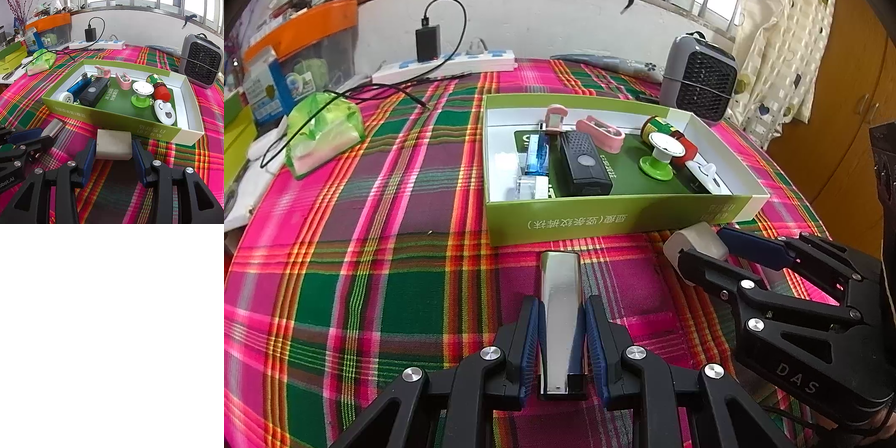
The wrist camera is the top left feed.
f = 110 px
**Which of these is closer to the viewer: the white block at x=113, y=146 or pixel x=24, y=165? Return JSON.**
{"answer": "pixel x=24, y=165"}

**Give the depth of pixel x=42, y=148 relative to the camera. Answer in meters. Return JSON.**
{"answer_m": 0.113}

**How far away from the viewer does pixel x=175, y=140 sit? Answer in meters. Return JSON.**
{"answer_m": 0.128}

